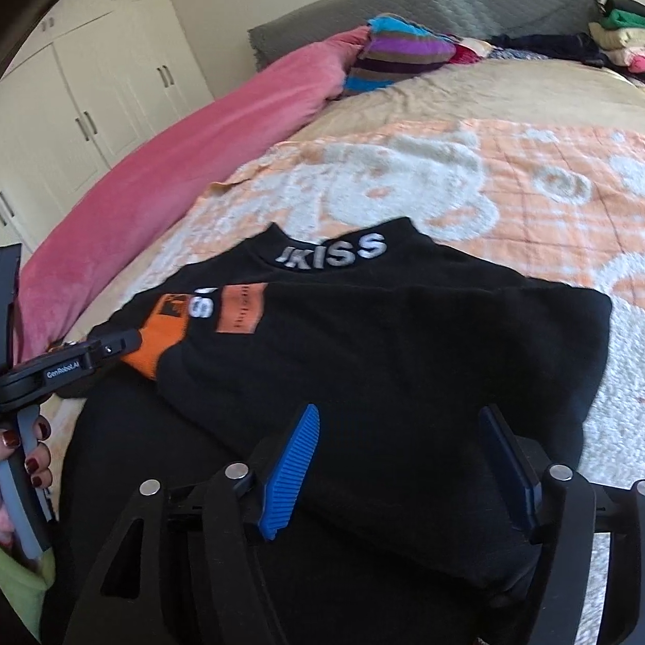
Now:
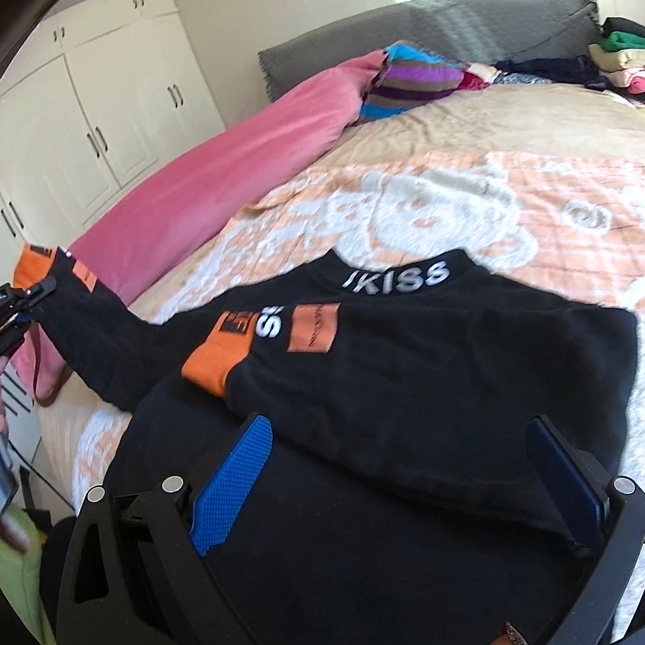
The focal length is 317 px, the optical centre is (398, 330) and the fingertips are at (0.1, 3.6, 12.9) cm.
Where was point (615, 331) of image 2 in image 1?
[579, 317]
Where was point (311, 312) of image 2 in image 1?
[239, 291]
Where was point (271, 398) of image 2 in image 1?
[196, 384]
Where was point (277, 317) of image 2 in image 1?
[209, 297]
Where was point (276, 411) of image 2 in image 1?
[198, 399]
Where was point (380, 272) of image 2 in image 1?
[314, 245]
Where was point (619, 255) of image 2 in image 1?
[598, 228]
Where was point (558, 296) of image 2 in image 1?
[516, 272]
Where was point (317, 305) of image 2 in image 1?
[247, 284]
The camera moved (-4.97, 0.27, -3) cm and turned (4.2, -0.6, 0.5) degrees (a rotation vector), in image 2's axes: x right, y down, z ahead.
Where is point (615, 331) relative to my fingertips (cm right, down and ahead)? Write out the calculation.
In image 1: (579, 317)
Lens distortion: too large to triangulate
Depth ≈ 17.1 cm
Right of the camera ≈ 14.1 cm
Down from the camera ≈ 0.0 cm
Offset = (right, down, depth) − fingertips = (14.1, 0.0, 17.1) − (0.1, 3.6, 12.9) = (14.0, -3.6, 4.2) cm
Between the fingers? no
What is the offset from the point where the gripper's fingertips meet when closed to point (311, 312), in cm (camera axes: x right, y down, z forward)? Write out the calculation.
In image 1: (239, 291)
Lens distortion: too large to triangulate
Depth ≈ 25.9 cm
Right of the camera ≈ -7.3 cm
Down from the camera ≈ -1.5 cm
Offset = (right, down, depth) − fingertips = (-7.3, -1.5, 25.9) − (0.1, 3.6, 12.9) = (-7.4, -5.1, 13.0) cm
Between the fingers? no
